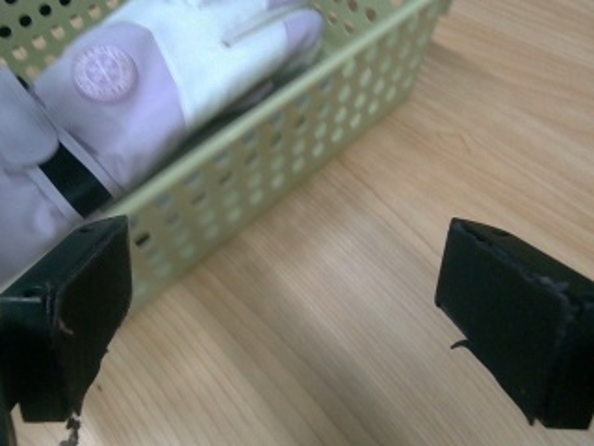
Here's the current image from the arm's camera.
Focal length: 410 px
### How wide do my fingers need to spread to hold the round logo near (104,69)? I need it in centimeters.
approx. 3.0 centimeters

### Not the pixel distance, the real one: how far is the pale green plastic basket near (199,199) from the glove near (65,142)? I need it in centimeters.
approx. 6.9 centimeters

